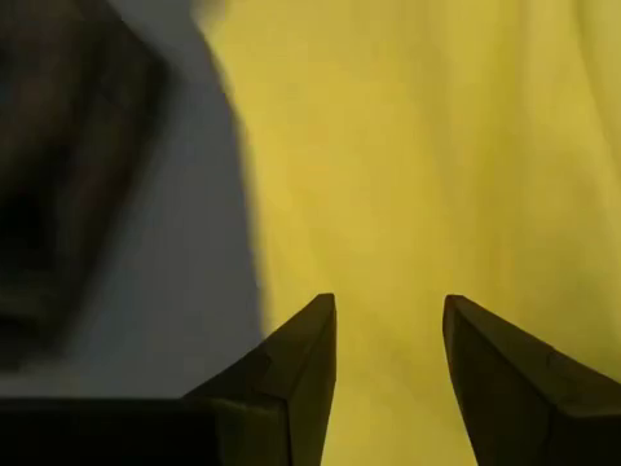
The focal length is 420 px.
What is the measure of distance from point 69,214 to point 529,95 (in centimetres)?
25.8

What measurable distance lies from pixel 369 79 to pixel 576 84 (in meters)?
0.08

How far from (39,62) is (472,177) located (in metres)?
0.27

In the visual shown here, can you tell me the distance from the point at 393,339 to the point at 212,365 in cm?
9.7

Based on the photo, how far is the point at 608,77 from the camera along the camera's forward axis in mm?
125

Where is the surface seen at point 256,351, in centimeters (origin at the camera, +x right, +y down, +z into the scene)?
(-0.9, 2.0, 7.2)

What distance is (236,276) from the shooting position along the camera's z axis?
0.21 metres

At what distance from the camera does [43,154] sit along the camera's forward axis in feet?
0.85

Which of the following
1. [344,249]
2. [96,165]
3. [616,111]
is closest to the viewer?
[616,111]

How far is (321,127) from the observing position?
0.622ft

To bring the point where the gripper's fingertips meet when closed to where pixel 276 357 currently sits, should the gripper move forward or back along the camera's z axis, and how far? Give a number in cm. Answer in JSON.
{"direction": "back", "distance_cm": 3.8}

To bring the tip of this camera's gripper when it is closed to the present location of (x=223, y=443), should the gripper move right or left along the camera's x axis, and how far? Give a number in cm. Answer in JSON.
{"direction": "left", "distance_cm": 2.9}

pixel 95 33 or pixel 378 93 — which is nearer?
pixel 378 93

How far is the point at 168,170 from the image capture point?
25.3 cm

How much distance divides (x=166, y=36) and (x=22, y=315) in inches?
7.71

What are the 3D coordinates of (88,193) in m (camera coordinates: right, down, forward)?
(-0.131, -0.023, 0.261)

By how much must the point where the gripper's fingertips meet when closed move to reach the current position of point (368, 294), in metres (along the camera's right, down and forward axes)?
(0.002, 0.006, 0.059)

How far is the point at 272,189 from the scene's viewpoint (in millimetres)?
200

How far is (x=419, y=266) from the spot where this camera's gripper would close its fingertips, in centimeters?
5.5

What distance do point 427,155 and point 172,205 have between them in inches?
5.91

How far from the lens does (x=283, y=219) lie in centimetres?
19.4

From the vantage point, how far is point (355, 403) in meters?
0.16

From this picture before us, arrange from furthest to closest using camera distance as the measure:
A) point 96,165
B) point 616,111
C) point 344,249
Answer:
1. point 96,165
2. point 344,249
3. point 616,111

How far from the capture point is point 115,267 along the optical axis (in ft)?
0.89

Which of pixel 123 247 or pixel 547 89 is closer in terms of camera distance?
pixel 547 89

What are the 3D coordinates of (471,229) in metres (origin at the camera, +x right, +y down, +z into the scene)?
(0.059, -0.001, 0.149)
